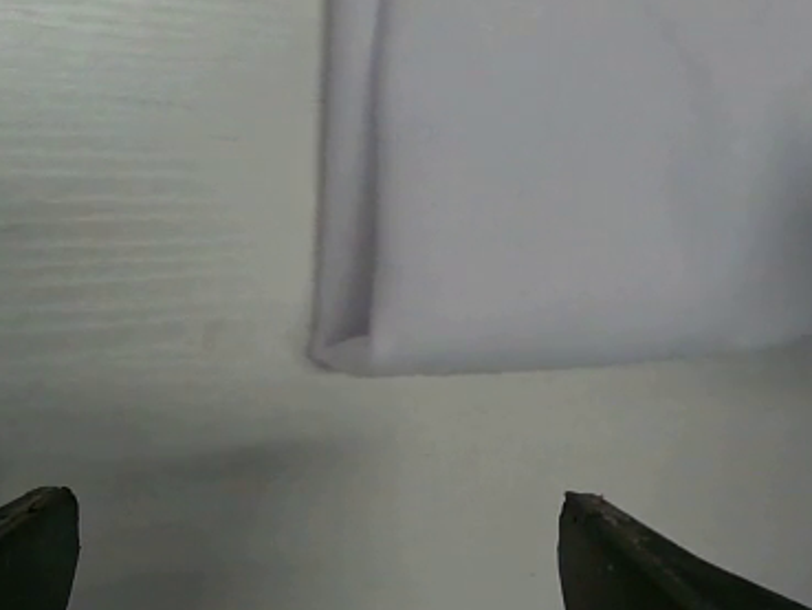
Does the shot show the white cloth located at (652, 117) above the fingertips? Yes.
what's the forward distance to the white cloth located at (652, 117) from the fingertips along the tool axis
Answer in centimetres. 13.0 centimetres in the pointing direction.
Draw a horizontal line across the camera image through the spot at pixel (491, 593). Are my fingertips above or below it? The fingertips appear above the spot at pixel (491, 593) in the camera image.
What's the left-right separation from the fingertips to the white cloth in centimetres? 8.8 centimetres to the right or so.
